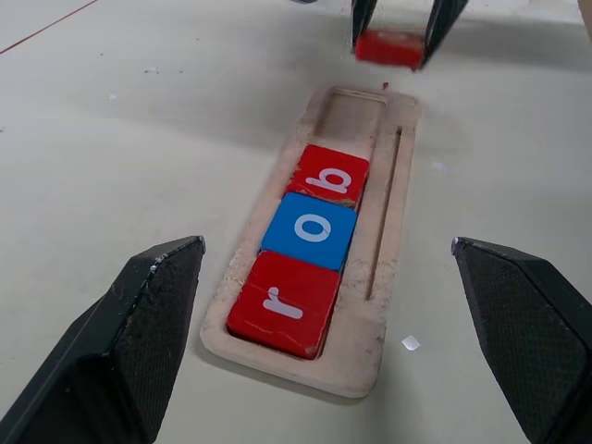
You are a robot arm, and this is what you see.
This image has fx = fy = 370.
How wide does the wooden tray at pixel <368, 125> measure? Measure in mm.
That'd be about 64mm.
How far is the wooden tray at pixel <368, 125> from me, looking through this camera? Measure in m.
Roughly 0.203m.
